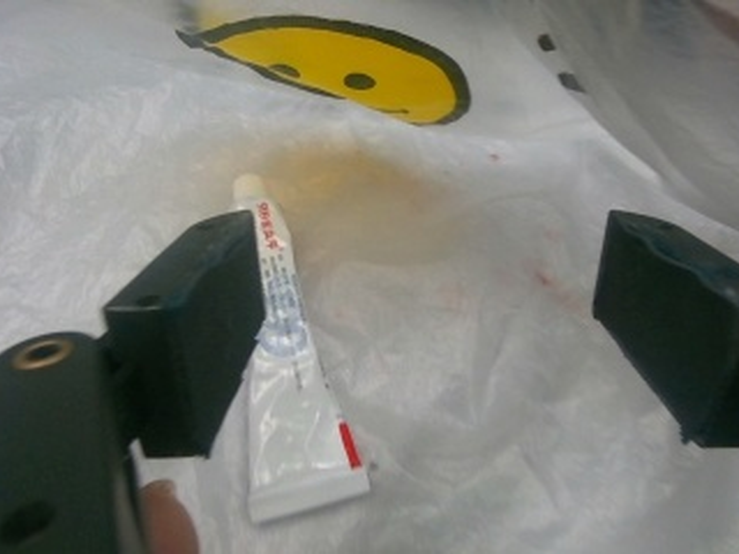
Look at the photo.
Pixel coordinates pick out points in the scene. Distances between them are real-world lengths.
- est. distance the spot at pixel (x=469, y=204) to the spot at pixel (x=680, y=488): 5.5 in
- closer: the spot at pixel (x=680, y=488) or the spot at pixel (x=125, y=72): The spot at pixel (x=680, y=488)
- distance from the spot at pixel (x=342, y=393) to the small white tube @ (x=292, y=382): 0.7 in
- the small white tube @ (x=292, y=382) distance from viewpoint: 6.6 in
